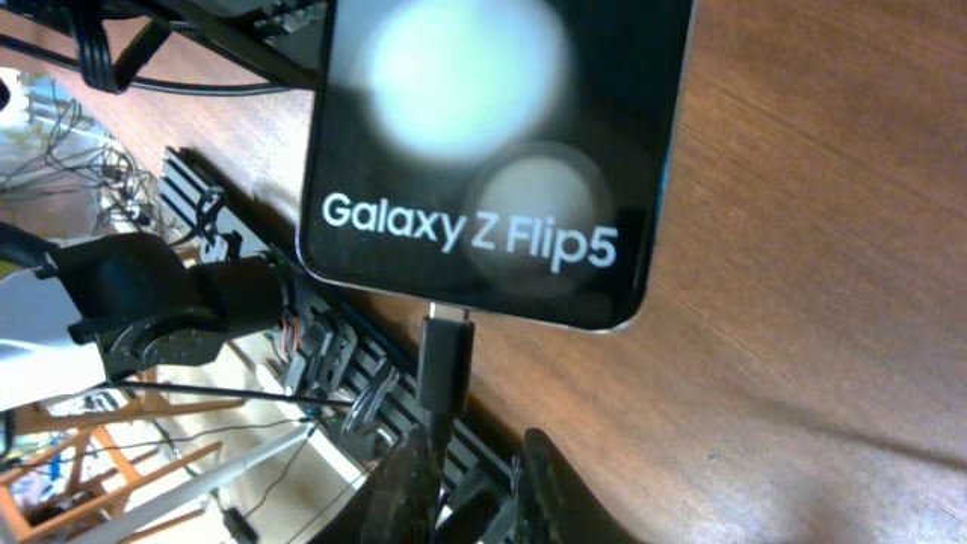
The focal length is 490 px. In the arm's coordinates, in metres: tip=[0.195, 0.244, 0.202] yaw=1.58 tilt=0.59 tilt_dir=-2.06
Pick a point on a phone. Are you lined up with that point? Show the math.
Phone: at (488, 159)
Spot straight below the gripper: (671, 281)
Offset right in the picture ≈ 0.000 m
Offset up in the picture ≈ 0.055 m
Picture right, in the arm's axes = (cos(yaw), sin(yaw)) = (cos(1.58), sin(1.58)) = (-0.009, 1.000)
Picture up, in the arm's axes = (-sin(yaw), cos(yaw)) = (-1.000, -0.009)
Move = offset right · picture right + offset up · picture up = 0.000 · (-0.009, 1.000) + 0.055 · (-1.000, -0.009) = (-0.055, 0.000) m
Target = tip + move = (0.195, 0.244) + (-0.055, 0.000) = (0.140, 0.244) m
Distance to move = √((-0.055)² + 0.000²) = 0.055 m
Lined up (within 0.02 m)? 0.055 ≥ 0.02, so no
